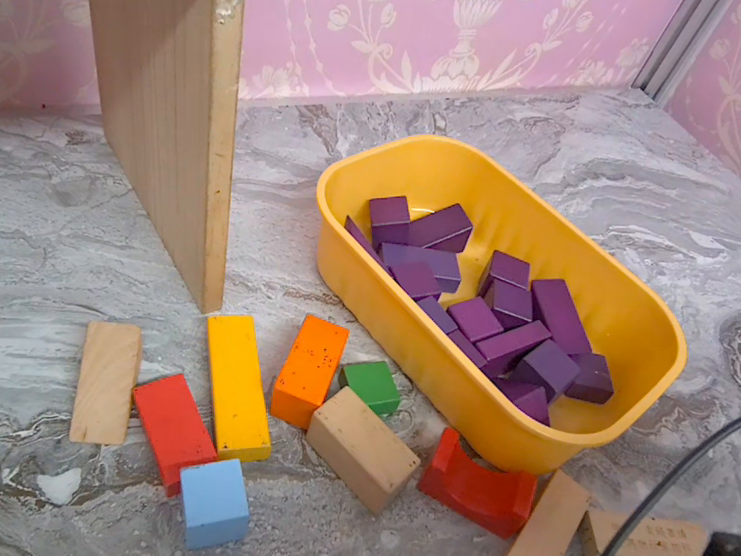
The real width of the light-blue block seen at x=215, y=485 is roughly 3.0 cm.
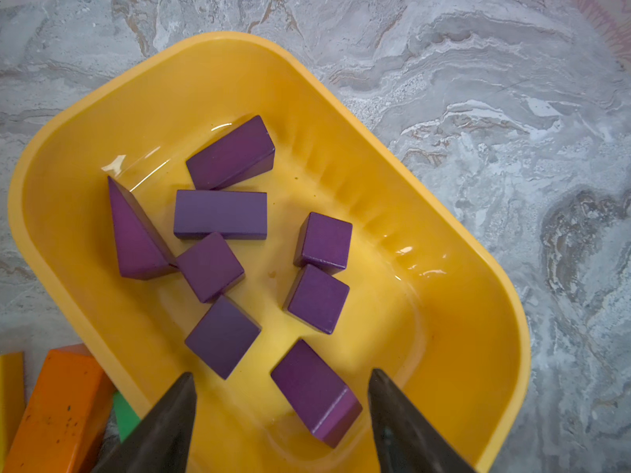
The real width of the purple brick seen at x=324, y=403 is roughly 2.9 cm.
